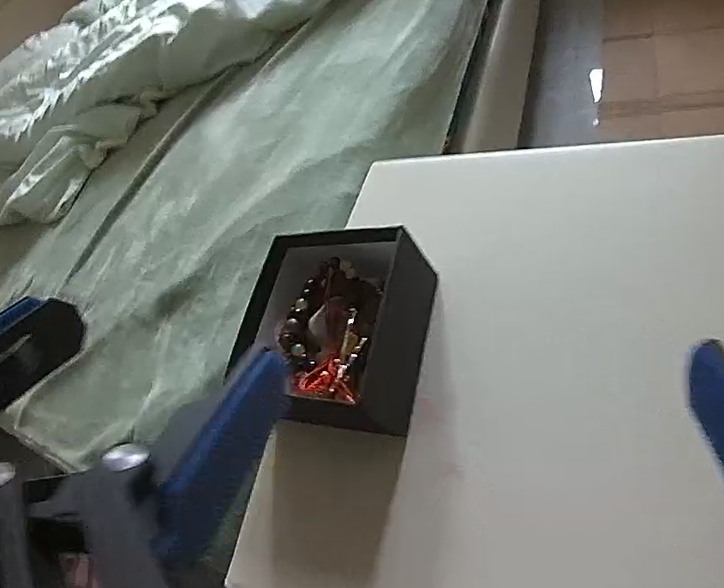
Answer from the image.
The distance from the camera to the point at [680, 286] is 26.3 centimetres.
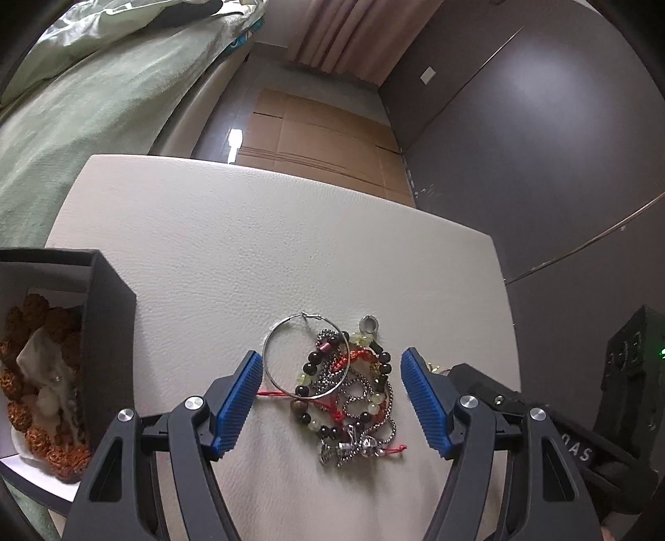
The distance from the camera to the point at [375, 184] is 90.6 centimetres.
